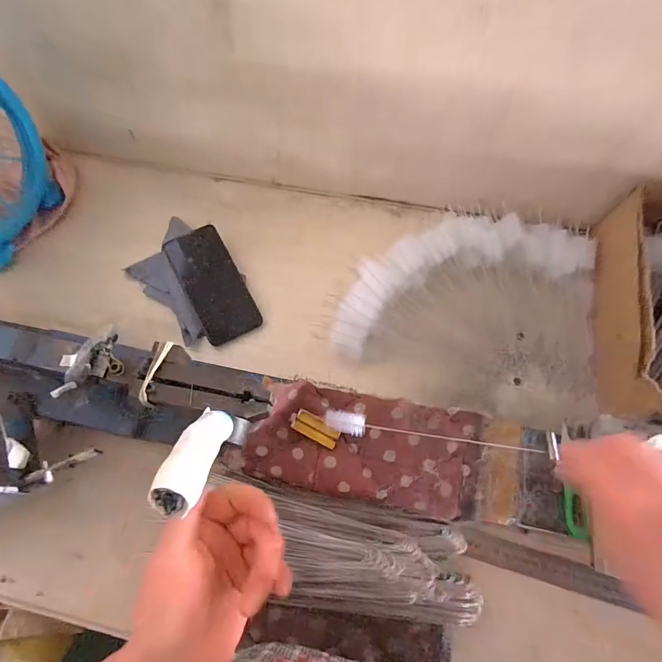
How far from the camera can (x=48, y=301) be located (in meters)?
0.518

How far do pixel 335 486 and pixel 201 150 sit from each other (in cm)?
52.0

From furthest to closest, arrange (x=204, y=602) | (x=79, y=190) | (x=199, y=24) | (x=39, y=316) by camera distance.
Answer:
(x=79, y=190) > (x=39, y=316) > (x=199, y=24) > (x=204, y=602)

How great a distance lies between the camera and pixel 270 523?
0.735ft

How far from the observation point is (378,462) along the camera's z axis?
38.4 cm

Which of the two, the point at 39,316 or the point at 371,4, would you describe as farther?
the point at 39,316

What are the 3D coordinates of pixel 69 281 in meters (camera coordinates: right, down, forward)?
(-0.386, -0.070, 0.533)

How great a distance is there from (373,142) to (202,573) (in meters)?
0.502

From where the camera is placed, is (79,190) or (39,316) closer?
(39,316)

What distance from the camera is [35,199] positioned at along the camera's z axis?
54.0cm

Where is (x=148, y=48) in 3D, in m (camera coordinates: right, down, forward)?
(-0.230, -0.348, 0.483)

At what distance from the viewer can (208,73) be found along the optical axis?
477 mm

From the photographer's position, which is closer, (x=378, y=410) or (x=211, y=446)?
(x=211, y=446)

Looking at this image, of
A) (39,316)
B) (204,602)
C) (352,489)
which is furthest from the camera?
(39,316)

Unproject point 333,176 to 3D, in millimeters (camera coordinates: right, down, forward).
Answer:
(-1, -215, 558)

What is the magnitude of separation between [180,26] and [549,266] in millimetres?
521

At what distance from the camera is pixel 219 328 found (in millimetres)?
497

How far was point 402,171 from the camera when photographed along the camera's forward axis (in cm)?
55.7

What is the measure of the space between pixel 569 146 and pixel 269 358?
448 mm

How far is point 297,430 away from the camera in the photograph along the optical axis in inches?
15.41

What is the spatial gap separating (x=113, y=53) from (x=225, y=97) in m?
0.156

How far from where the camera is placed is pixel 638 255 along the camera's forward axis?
461mm

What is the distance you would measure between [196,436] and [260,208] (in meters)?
0.448
